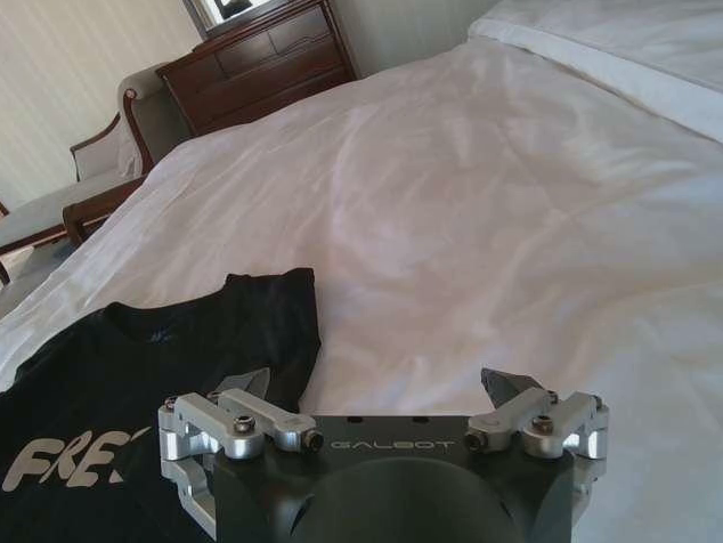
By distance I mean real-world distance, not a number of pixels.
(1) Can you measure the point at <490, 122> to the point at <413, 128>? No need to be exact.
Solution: 135 mm.
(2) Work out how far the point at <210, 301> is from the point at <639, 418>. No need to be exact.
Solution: 433 mm.
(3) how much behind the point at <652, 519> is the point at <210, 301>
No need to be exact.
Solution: 310 mm.
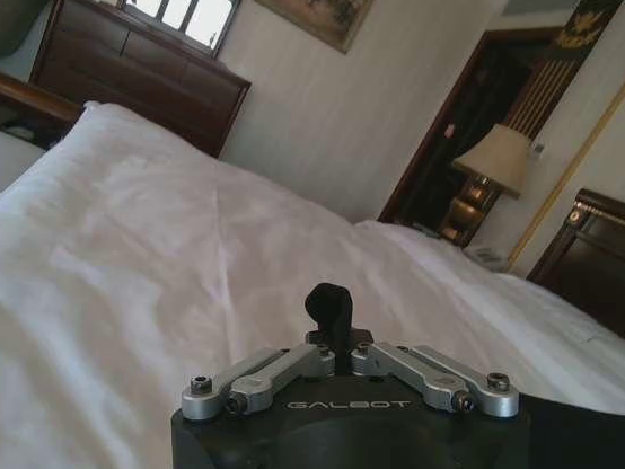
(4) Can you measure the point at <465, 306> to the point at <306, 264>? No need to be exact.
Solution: 576 mm.
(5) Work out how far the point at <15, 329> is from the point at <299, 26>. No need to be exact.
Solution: 3253 mm.
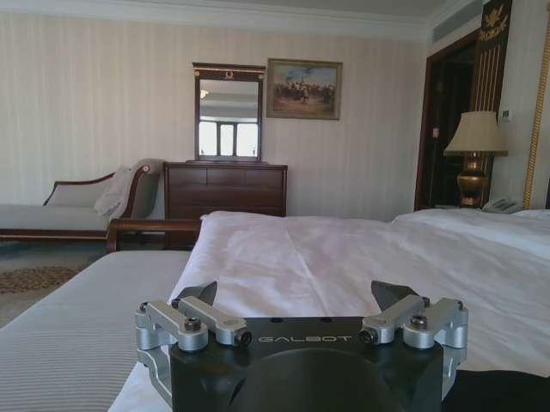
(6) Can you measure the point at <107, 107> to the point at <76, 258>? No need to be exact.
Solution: 1556 mm.
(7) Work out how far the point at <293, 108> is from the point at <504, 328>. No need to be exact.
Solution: 3288 mm.
